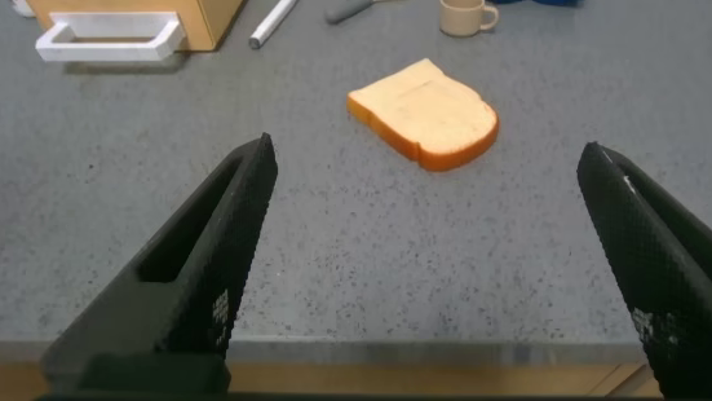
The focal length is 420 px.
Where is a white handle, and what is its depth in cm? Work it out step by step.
Location: (75, 25)
Edges: (39, 38), (183, 36)
Apparent size = √((183 - 39)² + (38 - 36)²) = 144 px
Actual size ≈ 15.4 cm
Distance = focal length · actual size / apparent size = 420 · 15.4 / 144 = 44.9 cm
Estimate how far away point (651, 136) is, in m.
0.40
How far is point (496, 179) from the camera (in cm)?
36.5
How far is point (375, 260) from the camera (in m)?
0.31
